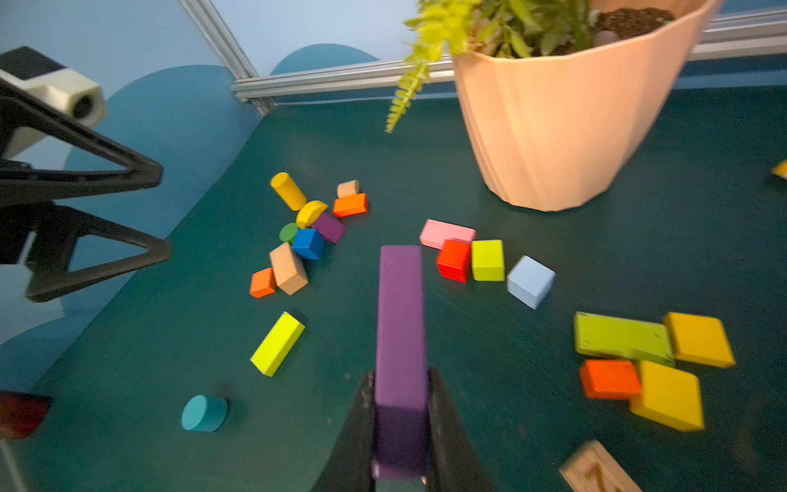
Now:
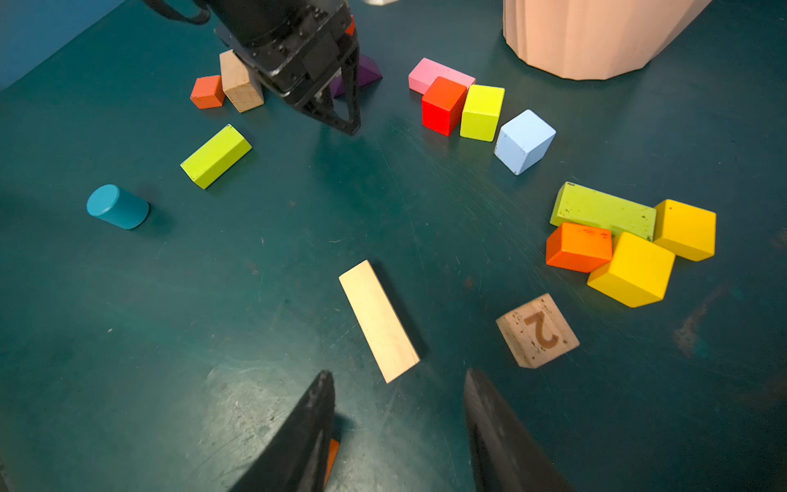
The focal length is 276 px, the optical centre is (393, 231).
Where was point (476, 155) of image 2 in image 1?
[493, 296]
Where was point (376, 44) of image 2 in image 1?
[386, 211]
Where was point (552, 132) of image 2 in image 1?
[551, 273]
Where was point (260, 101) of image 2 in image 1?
[305, 282]
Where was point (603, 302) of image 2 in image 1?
[653, 429]
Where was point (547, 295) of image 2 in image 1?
[596, 441]
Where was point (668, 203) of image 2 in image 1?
[673, 316]
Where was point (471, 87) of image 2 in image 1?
[473, 243]
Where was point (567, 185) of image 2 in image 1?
[579, 315]
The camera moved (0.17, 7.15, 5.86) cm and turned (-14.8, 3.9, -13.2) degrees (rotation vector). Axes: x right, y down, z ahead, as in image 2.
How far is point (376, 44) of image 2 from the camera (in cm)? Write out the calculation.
Match in image 1: (386, 211)
Lens distortion: small, but non-square pixels can throw off triangulation
Depth ≈ 32.8 cm
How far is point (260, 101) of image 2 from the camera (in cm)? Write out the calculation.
Match in image 1: (305, 282)
Lens distortion: small, but non-square pixels can throw off triangulation
Depth ≈ 30.4 cm
